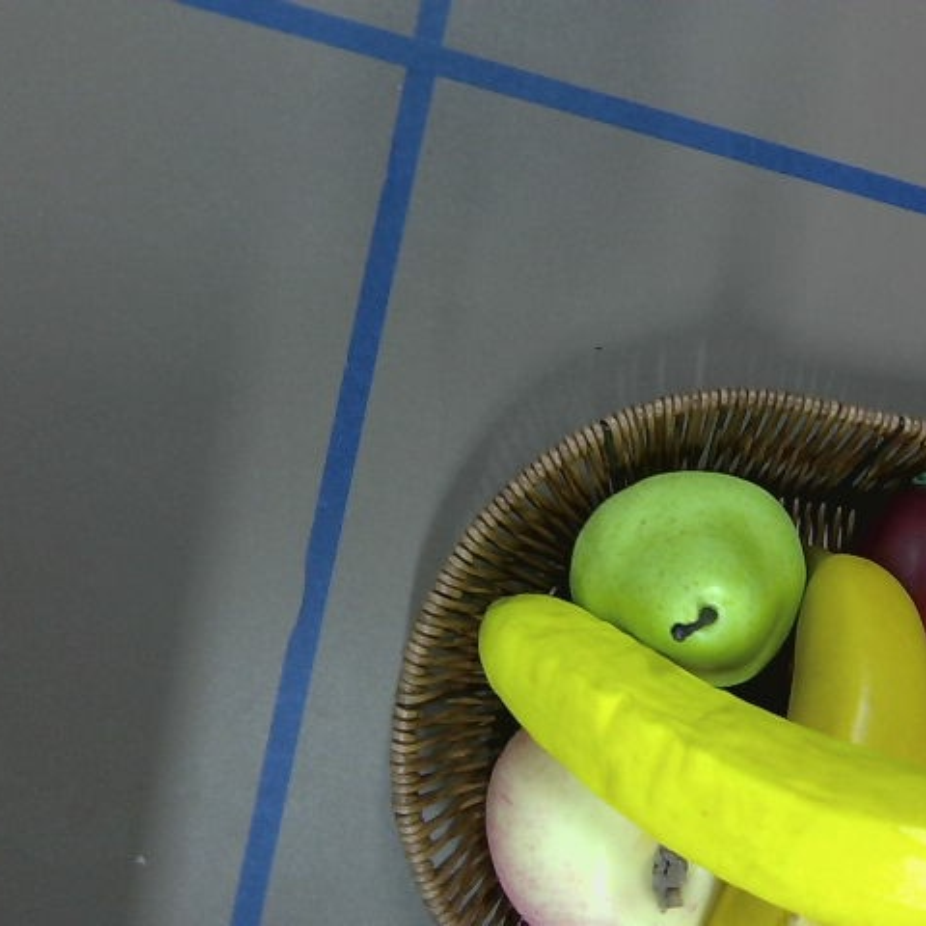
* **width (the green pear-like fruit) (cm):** 7
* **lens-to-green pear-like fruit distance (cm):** 26
